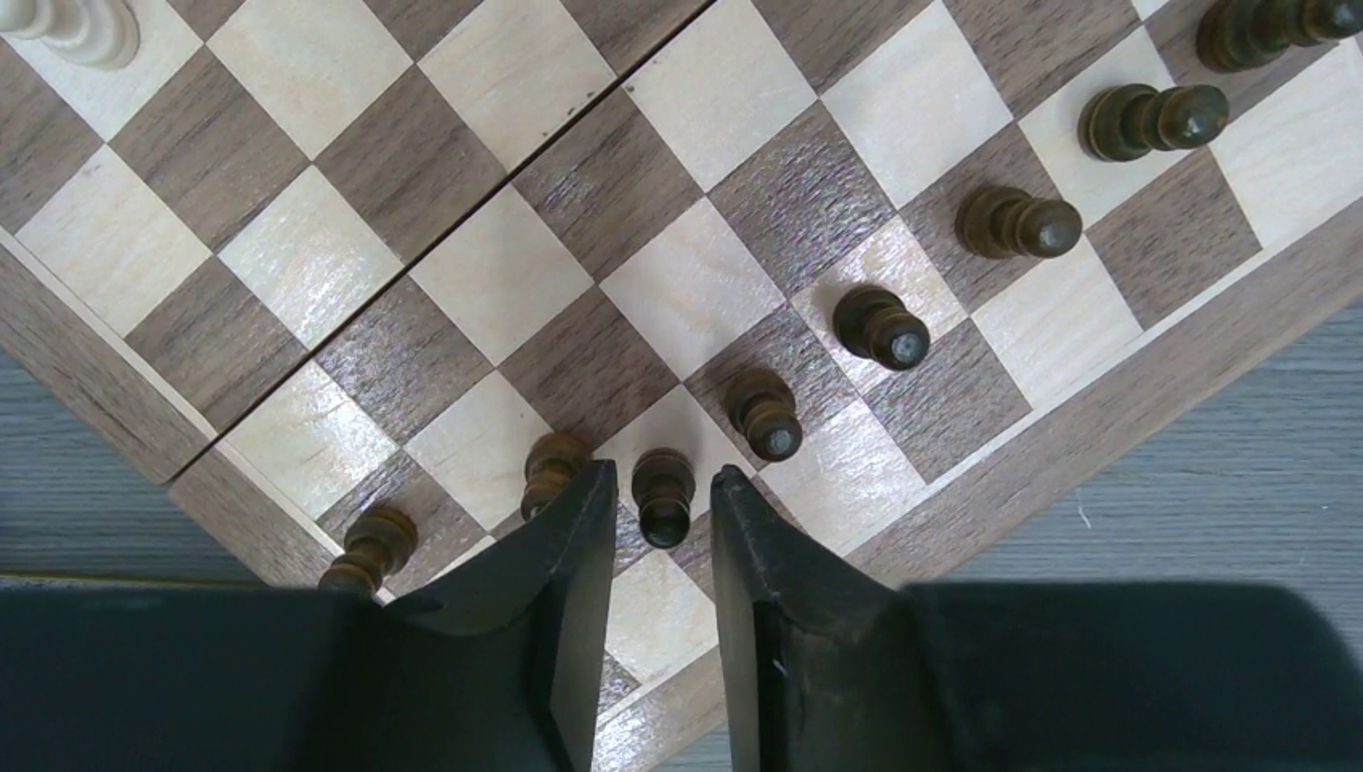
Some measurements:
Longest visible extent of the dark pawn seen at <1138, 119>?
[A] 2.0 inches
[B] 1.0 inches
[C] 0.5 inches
B
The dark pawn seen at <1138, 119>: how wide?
0.4 inches
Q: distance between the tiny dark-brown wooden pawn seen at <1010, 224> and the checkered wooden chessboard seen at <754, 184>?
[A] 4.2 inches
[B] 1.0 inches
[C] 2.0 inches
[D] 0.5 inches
C
